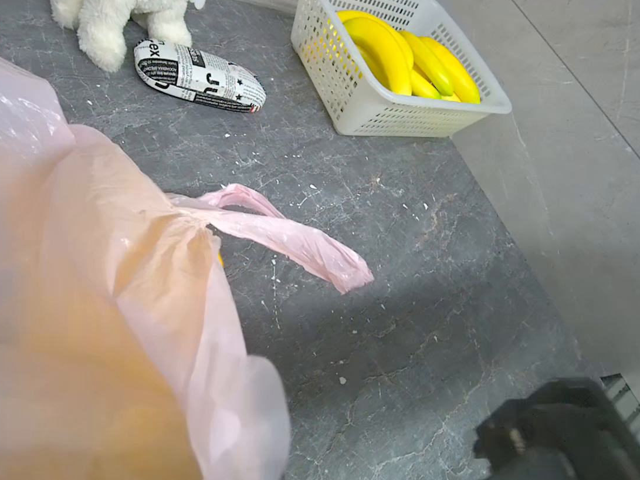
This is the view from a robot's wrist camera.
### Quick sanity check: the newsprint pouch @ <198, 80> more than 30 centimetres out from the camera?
yes

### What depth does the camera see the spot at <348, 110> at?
56.0 centimetres

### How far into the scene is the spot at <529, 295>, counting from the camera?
67.7 centimetres

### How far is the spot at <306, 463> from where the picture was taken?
33.2 centimetres

